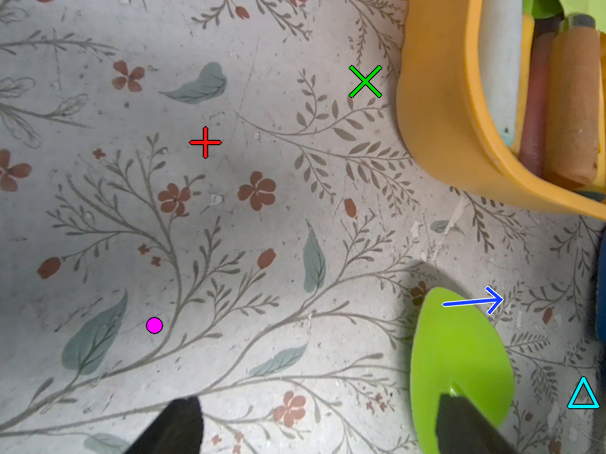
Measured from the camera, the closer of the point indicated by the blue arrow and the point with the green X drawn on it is the point with the green X drawn on it.
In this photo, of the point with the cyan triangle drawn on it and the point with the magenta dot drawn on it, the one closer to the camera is the point with the magenta dot drawn on it.
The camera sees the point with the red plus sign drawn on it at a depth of 15.6 centimetres.
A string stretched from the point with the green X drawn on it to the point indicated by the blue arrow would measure 14.5 centimetres.
